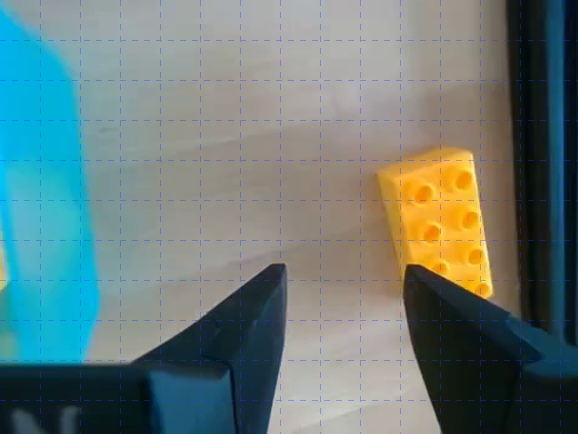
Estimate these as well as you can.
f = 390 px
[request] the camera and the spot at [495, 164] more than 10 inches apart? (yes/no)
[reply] no
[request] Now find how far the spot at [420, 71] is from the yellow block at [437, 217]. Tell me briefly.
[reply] Around 2.3 inches.
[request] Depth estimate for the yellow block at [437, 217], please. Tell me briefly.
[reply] Estimated at 5.7 inches.
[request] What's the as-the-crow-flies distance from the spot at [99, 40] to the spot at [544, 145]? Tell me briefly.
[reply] Around 6.7 inches.
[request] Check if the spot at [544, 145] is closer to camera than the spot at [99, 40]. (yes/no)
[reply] no
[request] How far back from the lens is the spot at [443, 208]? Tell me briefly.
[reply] It's about 5.7 inches away.
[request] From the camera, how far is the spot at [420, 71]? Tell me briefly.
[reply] The camera is 5.9 inches from the spot at [420, 71].
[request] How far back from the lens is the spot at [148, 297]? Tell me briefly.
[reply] The depth is 6.5 inches.
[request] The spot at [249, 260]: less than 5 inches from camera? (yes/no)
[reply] no
